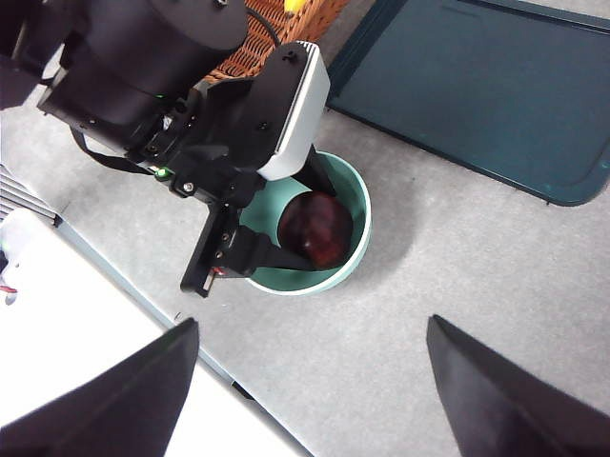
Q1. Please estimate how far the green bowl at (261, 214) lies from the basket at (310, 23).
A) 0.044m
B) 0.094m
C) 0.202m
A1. C

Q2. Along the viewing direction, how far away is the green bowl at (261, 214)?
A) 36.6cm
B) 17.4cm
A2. A

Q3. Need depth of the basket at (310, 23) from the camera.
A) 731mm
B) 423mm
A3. B

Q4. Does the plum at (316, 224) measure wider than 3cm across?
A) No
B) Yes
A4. B

